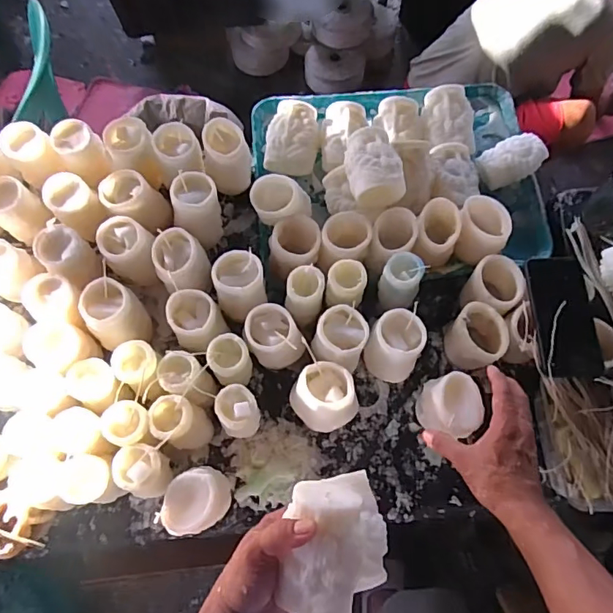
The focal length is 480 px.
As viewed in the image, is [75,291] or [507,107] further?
[507,107]

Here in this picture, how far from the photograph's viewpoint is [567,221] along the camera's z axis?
69.9 cm

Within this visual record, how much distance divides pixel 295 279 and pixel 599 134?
1488mm

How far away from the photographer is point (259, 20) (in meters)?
1.688

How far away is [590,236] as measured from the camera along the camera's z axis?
2.254ft

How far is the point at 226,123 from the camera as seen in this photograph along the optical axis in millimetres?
681

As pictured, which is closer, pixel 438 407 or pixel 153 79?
pixel 438 407

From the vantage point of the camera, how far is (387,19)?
1672mm

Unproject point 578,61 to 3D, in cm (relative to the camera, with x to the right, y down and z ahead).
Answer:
(68.9, -62.0, 121.8)

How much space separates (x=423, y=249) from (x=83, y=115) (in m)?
1.412

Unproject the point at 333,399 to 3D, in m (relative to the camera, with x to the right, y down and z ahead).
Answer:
(0.032, 0.110, 0.565)

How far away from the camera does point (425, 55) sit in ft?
4.510

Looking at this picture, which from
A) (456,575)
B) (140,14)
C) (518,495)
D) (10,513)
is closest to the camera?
(518,495)

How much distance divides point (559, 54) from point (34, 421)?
1.374 m

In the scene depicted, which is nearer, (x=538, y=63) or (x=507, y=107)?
(x=507, y=107)

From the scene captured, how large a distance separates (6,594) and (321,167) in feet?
3.475

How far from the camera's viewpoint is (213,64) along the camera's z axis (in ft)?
5.810

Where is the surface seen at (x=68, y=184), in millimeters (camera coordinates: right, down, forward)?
(-317, -162, 640)

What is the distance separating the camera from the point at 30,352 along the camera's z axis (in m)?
0.571

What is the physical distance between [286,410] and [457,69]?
1069 mm

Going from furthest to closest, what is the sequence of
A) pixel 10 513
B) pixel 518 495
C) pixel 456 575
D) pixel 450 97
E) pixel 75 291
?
1. pixel 456 575
2. pixel 450 97
3. pixel 75 291
4. pixel 10 513
5. pixel 518 495

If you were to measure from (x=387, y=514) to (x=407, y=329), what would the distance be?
0.239 meters

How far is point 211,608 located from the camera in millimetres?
413
